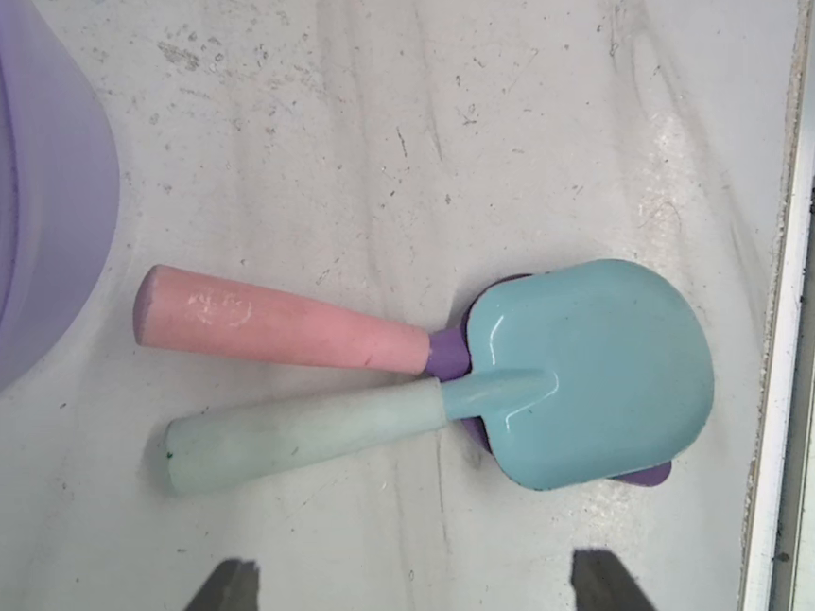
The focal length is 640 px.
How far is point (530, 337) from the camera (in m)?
0.234
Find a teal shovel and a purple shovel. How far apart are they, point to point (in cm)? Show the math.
Teal shovel: pixel (583, 374), depth ≈ 23.1 cm
Purple shovel: pixel (269, 322), depth ≈ 20.8 cm
Difference in the image plane ≈ 11.1 cm
Depth difference = 23.1 - 20.8 = 2.3 cm
Total distance = √(difference in the image plane² + depth difference²) = √(11.1² + 2.3²) = 11.3 cm
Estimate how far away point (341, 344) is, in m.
0.218
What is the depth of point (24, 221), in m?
0.143
